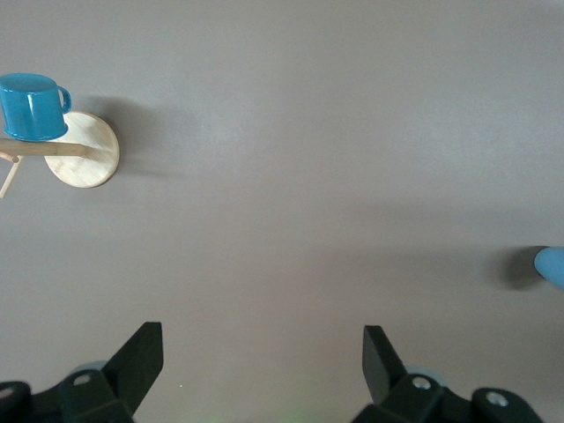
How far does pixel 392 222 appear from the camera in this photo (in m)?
0.610

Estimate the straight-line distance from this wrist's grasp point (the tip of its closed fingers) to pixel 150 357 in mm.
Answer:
52

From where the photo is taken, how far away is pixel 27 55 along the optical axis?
1.883ft

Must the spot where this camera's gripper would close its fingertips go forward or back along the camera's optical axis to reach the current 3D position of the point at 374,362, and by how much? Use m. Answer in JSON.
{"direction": "back", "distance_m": 0.031}

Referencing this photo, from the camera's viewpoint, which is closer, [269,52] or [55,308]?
[269,52]

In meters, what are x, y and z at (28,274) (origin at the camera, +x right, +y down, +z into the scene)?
(-0.483, 0.112, 0.638)

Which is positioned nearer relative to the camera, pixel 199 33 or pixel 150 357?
pixel 150 357

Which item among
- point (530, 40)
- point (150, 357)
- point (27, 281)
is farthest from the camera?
point (27, 281)

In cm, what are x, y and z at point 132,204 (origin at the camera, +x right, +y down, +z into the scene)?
(-27.4, -2.0, 61.2)

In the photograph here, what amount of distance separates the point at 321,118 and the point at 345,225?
0.191m

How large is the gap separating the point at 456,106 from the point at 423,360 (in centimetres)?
47.3

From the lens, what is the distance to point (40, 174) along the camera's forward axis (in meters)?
0.606

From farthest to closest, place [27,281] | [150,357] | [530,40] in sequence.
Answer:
[27,281]
[530,40]
[150,357]

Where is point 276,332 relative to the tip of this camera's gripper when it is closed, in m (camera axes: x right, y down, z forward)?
(-0.006, 0.161, 0.484)

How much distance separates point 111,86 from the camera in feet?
1.901

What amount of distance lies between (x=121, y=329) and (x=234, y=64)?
53.2 centimetres

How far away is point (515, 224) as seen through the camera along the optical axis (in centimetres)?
60.7

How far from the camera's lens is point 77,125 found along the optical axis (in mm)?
577

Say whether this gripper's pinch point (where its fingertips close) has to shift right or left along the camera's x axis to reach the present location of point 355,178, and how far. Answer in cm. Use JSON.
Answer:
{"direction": "right", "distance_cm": 13.4}

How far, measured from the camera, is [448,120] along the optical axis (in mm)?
580

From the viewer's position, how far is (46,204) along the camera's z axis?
24.23 inches

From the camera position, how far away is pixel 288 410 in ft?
2.217

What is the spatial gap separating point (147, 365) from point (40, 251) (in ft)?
2.086

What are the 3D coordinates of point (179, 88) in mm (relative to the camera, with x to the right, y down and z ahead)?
(-179, -216, 578)

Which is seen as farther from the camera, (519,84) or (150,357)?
(519,84)

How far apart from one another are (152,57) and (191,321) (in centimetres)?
47.5

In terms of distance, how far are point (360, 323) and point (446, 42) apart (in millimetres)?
512
